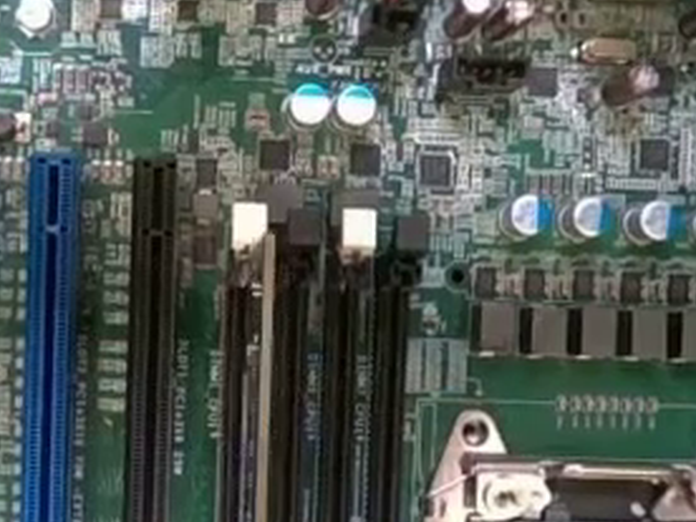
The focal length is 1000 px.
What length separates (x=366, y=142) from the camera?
21.2 cm

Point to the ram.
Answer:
(266, 435)

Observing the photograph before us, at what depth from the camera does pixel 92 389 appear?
19.8cm

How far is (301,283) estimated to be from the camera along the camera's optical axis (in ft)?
0.66

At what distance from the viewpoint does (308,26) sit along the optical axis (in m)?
0.21

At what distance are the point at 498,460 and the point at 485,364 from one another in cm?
2.0

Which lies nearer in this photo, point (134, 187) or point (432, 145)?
point (134, 187)

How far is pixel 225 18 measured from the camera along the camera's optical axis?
209 millimetres

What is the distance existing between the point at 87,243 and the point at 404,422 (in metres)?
0.07

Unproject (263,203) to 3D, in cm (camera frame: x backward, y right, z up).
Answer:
(-20.5, -1.8, 1.2)

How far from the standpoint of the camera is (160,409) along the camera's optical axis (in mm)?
192

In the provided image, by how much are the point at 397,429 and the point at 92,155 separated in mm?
84

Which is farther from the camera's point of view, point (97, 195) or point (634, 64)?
point (634, 64)

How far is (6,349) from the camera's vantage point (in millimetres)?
195

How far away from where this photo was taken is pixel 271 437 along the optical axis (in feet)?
0.65

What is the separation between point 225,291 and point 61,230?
3.6cm

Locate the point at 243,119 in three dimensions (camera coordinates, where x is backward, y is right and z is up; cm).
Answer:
(-20.8, -2.2, 2.9)
